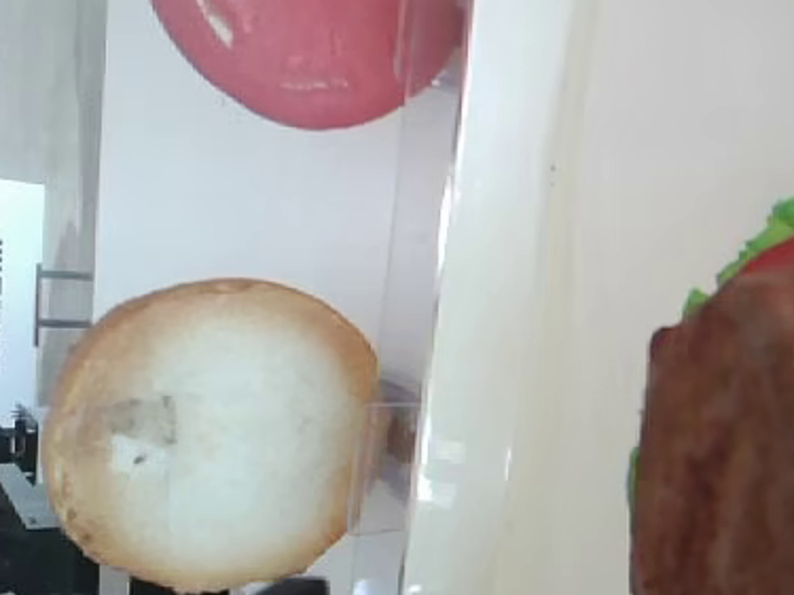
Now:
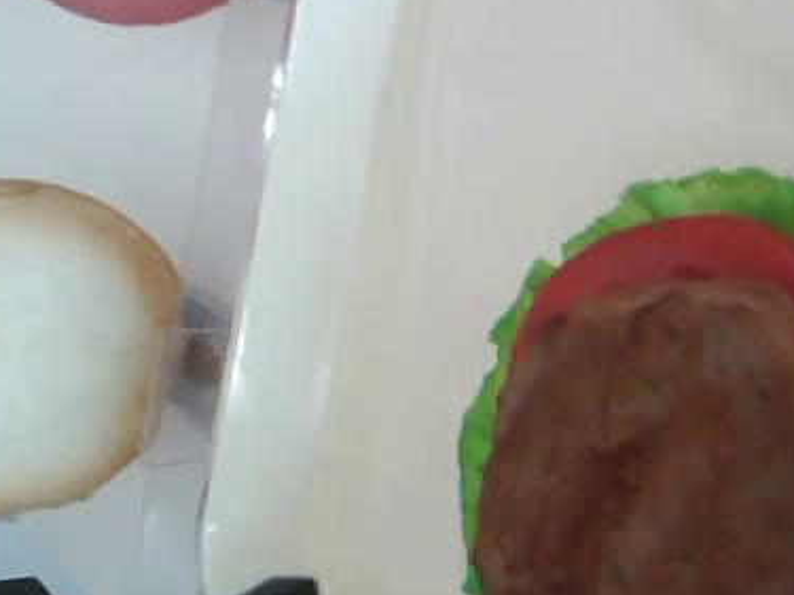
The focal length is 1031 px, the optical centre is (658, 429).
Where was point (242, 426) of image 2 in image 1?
[433, 491]
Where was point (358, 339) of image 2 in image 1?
[535, 400]
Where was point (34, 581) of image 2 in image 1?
out of view
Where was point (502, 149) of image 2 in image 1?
[656, 198]
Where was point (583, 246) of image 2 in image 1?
[734, 272]
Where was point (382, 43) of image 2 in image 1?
[542, 117]
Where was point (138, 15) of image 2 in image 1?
[330, 122]
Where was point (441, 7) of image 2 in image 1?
[593, 74]
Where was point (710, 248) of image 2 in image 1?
out of view
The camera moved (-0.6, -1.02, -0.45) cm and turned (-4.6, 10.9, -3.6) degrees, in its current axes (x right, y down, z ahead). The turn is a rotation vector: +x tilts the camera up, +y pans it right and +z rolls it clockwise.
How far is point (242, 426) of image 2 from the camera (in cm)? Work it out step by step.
Match in image 1: (433, 491)
Lens distortion: small
Without the rotation = (433, 491) rotated by (4.6, -10.9, 3.6) degrees = (215, 388)
Shift in y = 388 - 426 = -38 px
Pixels from centre = 388 - 429 = -41 px
Depth = (focal length * move down - pixels from centre * move ahead) / shift = (1031 * (-1.02) - (-41) * (-0.45)) / (-38) = (-1051.62 - 18.45) / (-38) = -1070.07 / (-38) = 28.2 cm
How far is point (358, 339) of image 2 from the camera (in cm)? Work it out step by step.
Match in image 1: (535, 400)
Lens distortion: small
Without the rotation = (535, 400) rotated by (4.6, -10.9, 3.6) degrees = (332, 299)
Shift in y = 299 - 339 = -40 px
Pixels from centre = 299 - 429 = -130 px
Depth = (focal length * move down - pixels from centre * move ahead) / shift = (1031 * (-1.02) - (-130) * (-0.45)) / (-40) = (-1051.62 - 58.5) / (-40) = -1110.12 / (-40) = 27.8 cm
